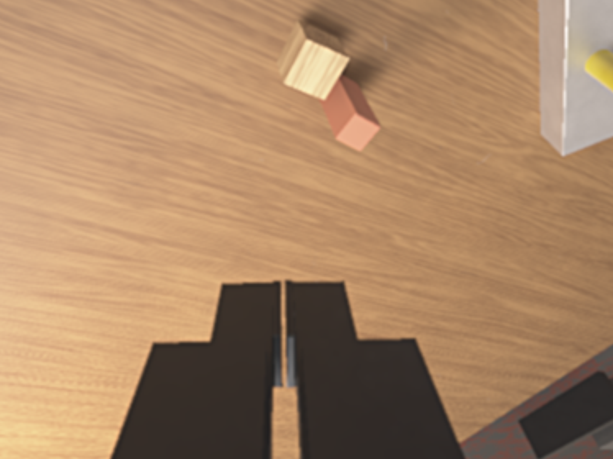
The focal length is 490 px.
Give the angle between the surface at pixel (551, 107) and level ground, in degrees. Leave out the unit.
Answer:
90
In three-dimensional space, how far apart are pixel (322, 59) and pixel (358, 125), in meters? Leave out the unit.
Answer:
0.041
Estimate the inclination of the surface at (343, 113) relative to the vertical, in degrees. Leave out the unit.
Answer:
1
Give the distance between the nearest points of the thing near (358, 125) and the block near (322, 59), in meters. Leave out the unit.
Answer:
0.008
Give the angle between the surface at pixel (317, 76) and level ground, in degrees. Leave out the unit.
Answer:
0
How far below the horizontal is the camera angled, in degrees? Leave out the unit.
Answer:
44
